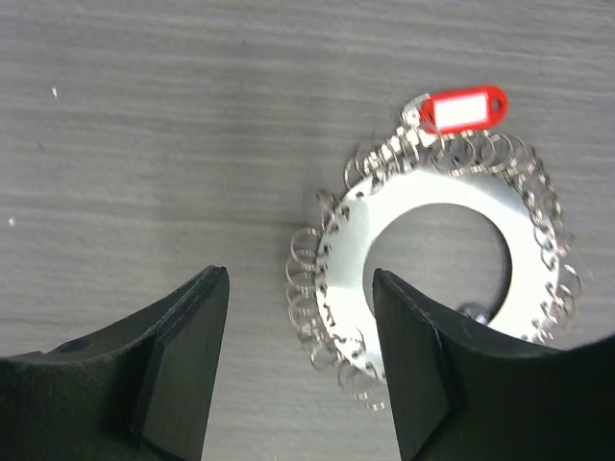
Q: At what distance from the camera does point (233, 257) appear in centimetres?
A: 20.9
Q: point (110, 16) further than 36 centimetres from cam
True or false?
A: False.
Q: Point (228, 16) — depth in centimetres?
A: 19.2
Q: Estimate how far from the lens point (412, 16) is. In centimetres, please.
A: 19.7
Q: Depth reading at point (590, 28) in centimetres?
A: 20.2
